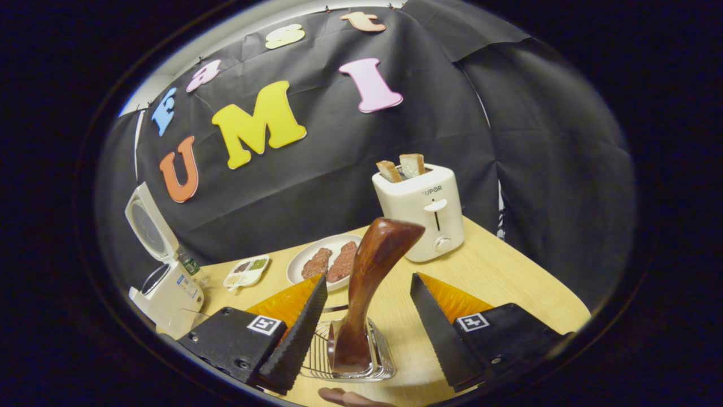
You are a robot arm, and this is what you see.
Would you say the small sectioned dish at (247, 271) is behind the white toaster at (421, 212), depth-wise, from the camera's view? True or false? True
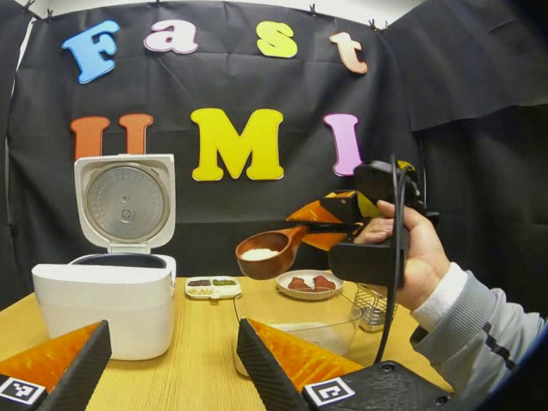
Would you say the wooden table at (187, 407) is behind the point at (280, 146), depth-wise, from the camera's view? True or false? False
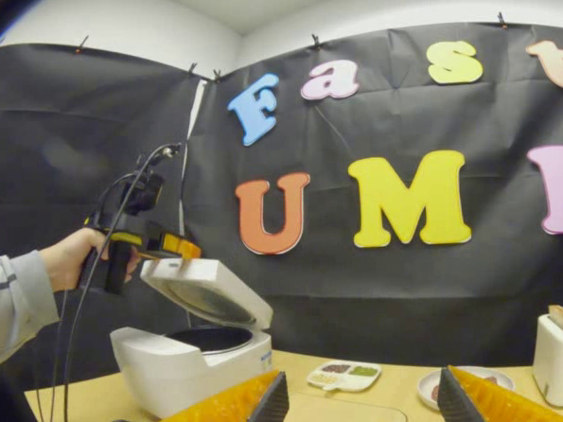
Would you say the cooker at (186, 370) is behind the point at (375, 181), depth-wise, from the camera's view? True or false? False
